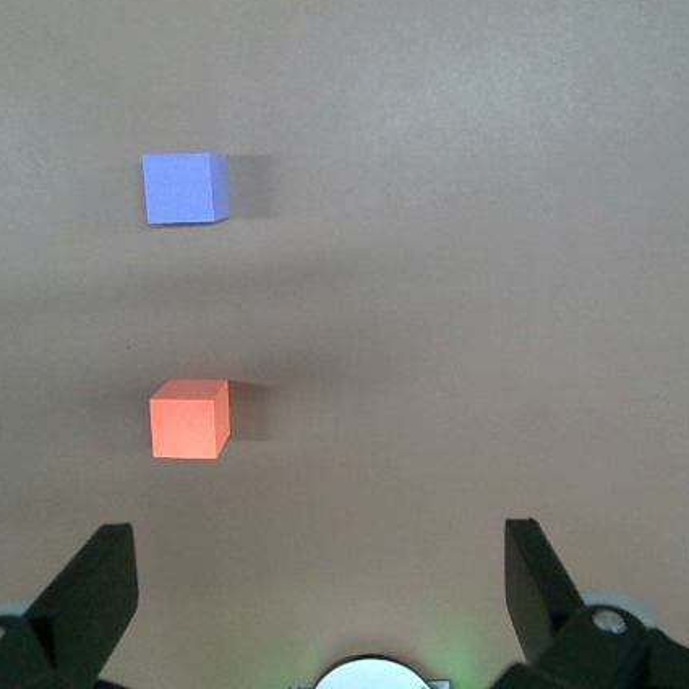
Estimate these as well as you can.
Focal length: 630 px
Looking from the bottom of the picture upward, is the blue block at column 187, row 185 seen later than the orange block at column 187, row 409?
yes
If y grows downward from the top of the photo, does the orange block at column 187, row 409 have a bigger y than the blue block at column 187, row 185?
yes
Is more or less of the blue block at column 187, row 185 found on the photo's right half than on its left half?
less
